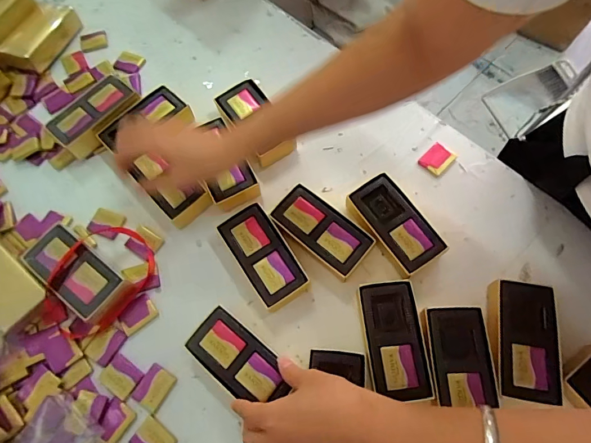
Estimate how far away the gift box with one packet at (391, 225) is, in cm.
43.1
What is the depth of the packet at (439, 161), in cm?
47.6
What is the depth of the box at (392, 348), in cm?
38.8
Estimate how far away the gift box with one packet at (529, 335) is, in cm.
38.1
